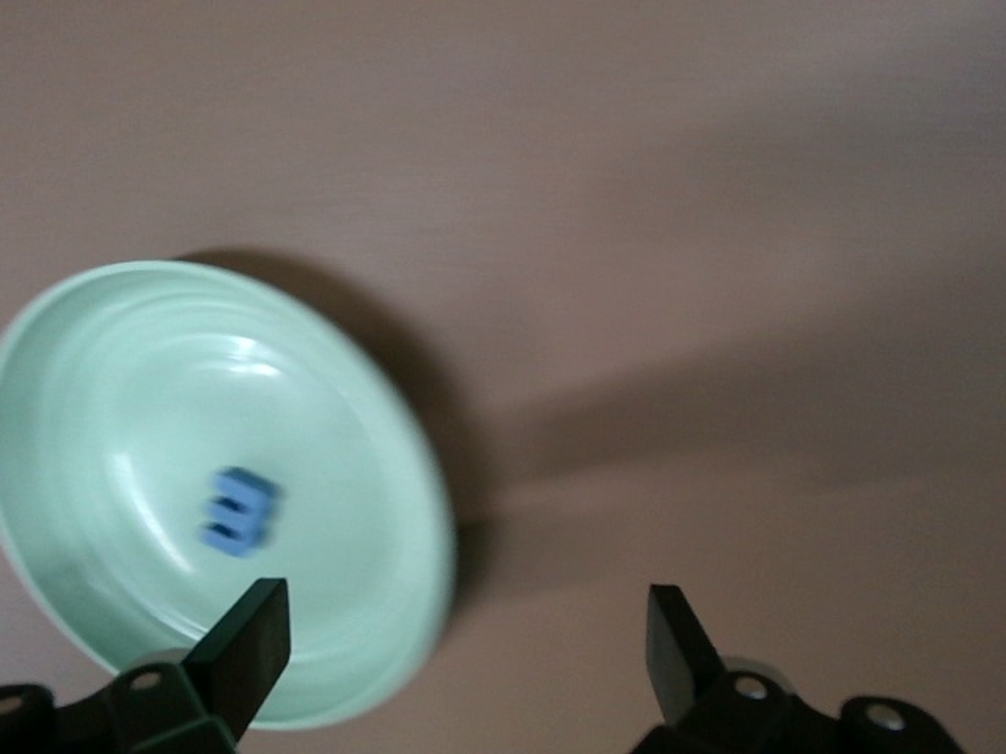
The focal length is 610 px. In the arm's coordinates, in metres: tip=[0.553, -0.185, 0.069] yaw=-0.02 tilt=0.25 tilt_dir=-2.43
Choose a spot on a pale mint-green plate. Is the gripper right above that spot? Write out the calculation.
Pale mint-green plate: pixel (154, 376)
Going straight down, the gripper lands at: (516, 495)
Error right in the picture ≈ -0.147 m
Error up in the picture ≈ 0.046 m
Picture right, in the arm's axes = (cos(yaw), sin(yaw)) = (cos(-0.02), sin(-0.02)) = (1.000, -0.020)
Picture up, in the arm's axes = (-sin(yaw), cos(yaw)) = (0.020, 1.000)
Move = error right × picture right + error up × picture up = -0.147 × (1.000, -0.020) + 0.046 × (0.020, 1.000) = (-0.146, 0.049) m
Target = tip + move = (0.553, -0.185) + (-0.146, 0.049) = (0.407, -0.136) m
Distance to move = √((-0.146)² + 0.049²) = 0.154 m
Lined up (within 0.02 m)? 0.154 ≥ 0.02, so no
